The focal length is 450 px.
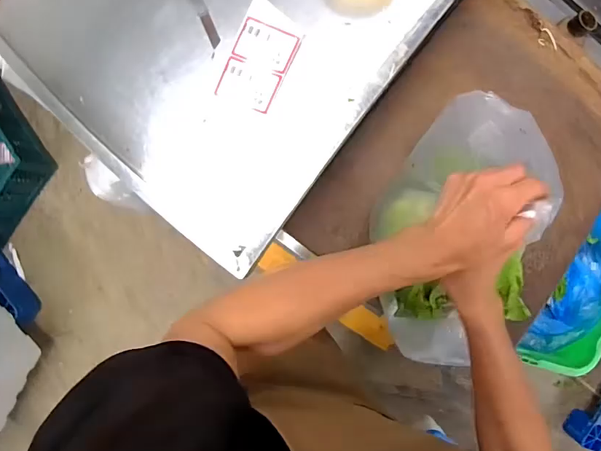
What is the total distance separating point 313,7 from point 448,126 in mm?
222

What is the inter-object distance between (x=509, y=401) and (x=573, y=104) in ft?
1.902

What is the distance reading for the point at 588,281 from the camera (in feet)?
3.153

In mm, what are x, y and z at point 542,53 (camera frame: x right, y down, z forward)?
(434, -310, 686)

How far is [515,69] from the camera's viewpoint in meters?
0.692

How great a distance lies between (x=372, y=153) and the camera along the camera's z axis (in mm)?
684

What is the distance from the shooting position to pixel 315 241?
716 mm

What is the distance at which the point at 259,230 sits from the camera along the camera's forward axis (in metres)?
0.506

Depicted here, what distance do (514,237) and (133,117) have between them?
45.5 centimetres

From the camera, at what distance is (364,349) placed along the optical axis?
4.455 feet

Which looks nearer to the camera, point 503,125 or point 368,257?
point 368,257

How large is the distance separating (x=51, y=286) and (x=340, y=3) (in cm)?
135.0

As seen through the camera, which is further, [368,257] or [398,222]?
[398,222]

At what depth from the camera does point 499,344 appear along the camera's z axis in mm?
403

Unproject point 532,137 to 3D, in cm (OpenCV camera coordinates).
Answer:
(29.4, -10.9, 50.9)

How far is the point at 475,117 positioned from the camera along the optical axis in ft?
1.582

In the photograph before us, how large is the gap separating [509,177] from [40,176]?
1.421 metres

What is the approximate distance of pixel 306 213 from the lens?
0.705 m

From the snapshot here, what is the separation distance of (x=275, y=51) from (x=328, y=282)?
0.286 m

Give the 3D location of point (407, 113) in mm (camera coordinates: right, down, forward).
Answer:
(167, -177, 680)
